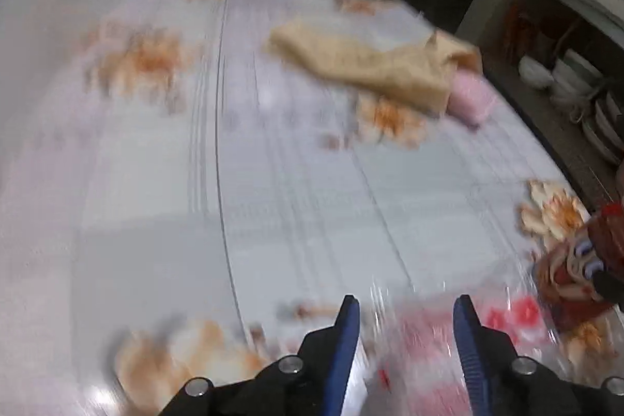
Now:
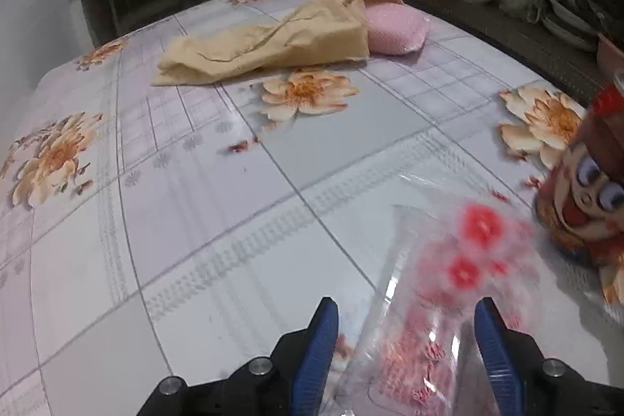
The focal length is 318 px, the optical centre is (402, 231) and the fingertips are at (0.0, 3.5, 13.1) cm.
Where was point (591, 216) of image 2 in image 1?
[574, 279]
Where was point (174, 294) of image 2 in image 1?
[255, 235]
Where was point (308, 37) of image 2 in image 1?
[406, 79]
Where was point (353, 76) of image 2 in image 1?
[428, 123]
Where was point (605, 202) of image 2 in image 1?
[588, 272]
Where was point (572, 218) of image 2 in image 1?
[560, 278]
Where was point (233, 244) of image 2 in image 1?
[317, 219]
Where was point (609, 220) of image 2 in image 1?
[586, 286]
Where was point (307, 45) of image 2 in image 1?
[403, 85]
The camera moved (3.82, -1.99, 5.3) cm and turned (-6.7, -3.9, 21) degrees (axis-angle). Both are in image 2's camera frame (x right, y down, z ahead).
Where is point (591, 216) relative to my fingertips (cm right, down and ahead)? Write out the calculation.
In image 1: (574, 279)
Lens distortion: too large to triangulate
Estimated depth ≈ 13.1 cm
Right of the camera ≈ 8.9 cm
Down from the camera ≈ -0.7 cm
From the fingertips = (right, down, depth) - fingertips = (8.9, -0.7, 13.1) - (0.0, 3.5, 13.1) = (8.9, -4.2, 0.0) cm
Between the fingers? no
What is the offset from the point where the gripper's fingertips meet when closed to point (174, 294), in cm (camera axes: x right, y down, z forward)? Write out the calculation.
In image 1: (255, 235)
Lens distortion: too large to triangulate
Estimated depth ≈ 12.1 cm
Right of the camera ≈ -10.9 cm
Down from the camera ≈ 3.0 cm
From the fingertips = (right, down, depth) - fingertips = (-10.9, 3.0, 12.1) - (0.0, 3.5, 13.1) = (-10.9, -0.5, -1.0) cm
Between the fingers? no
